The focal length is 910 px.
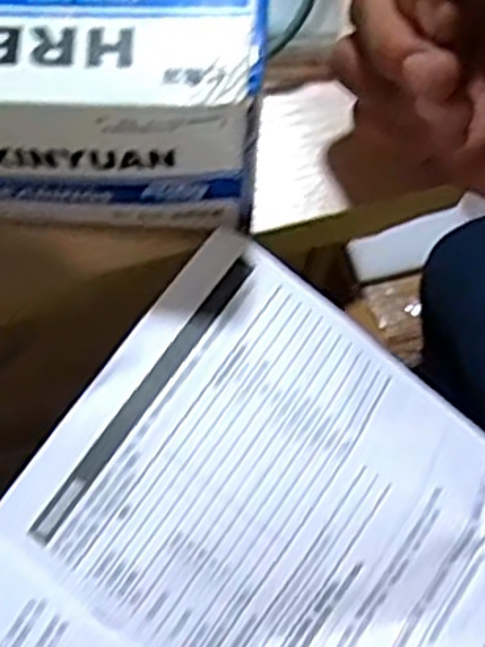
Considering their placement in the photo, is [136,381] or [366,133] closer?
[136,381]

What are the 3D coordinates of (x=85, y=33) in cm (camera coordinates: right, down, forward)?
(-5.2, -9.6, 29.2)

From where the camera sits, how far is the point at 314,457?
33.3 centimetres

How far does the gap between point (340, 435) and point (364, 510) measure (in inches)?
1.05

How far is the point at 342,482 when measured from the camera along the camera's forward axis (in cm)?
33.2

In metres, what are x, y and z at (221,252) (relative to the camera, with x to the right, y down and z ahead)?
(-0.008, -0.027, 0.348)

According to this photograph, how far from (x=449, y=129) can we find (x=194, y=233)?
0.351 feet

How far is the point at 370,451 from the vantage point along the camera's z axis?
33.6 cm

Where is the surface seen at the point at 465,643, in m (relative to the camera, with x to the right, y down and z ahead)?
(0.075, 0.107, 0.329)

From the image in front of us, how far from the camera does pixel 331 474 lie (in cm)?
33.2

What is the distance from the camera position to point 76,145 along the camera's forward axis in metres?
0.305

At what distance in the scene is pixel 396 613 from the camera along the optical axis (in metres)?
0.328

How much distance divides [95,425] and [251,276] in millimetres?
82

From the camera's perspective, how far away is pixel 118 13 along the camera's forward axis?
29.5cm

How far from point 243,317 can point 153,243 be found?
5.2cm

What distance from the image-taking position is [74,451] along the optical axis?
1.043 feet

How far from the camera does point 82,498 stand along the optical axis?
0.316m

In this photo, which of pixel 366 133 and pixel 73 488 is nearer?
pixel 73 488

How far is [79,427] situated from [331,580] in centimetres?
10.0

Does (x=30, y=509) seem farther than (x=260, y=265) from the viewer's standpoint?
No

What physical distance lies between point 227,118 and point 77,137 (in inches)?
2.03
